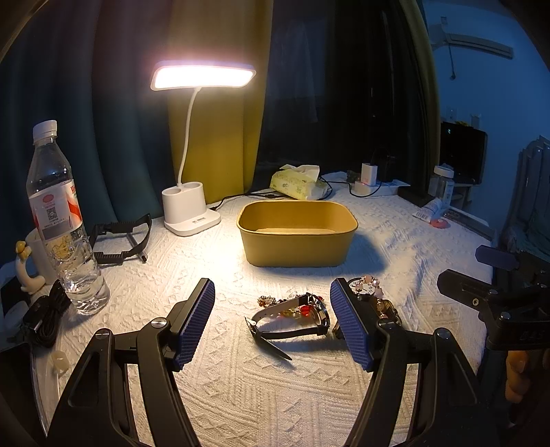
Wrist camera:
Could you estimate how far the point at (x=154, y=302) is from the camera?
Roughly 21.1 cm
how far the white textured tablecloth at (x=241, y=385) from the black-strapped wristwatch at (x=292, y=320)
Roughly 8.7 cm
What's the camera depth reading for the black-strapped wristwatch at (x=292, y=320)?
Roughly 19.9 cm
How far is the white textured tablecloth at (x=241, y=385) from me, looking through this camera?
Roughly 13.3 cm
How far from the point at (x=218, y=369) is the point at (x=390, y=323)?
Roughly 14.6 cm
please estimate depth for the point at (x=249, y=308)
Roughly 21.4 cm
